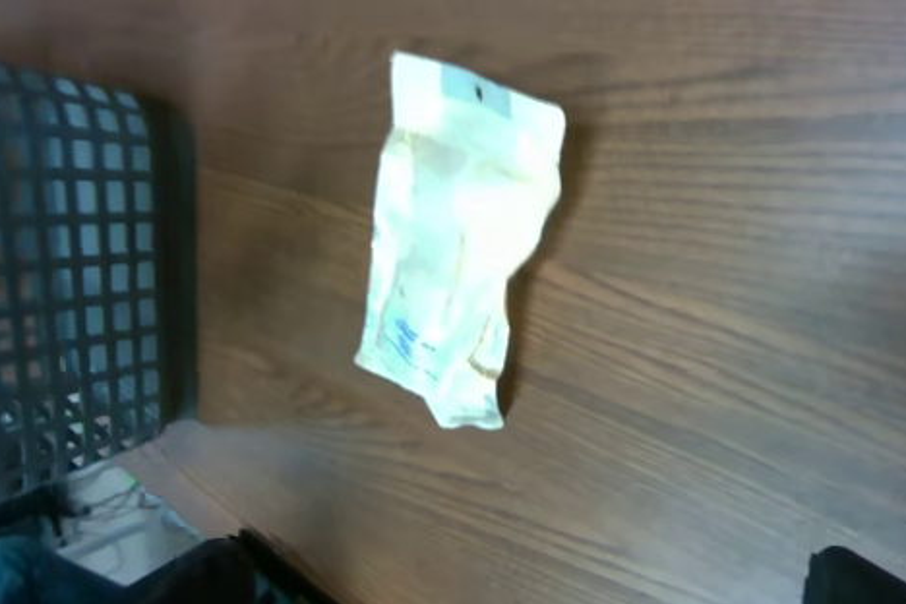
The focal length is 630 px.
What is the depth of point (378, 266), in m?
0.457
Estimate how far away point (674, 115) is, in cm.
32.7
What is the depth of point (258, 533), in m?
0.654
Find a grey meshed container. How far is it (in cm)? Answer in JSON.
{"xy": [59, 153], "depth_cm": 49.2}
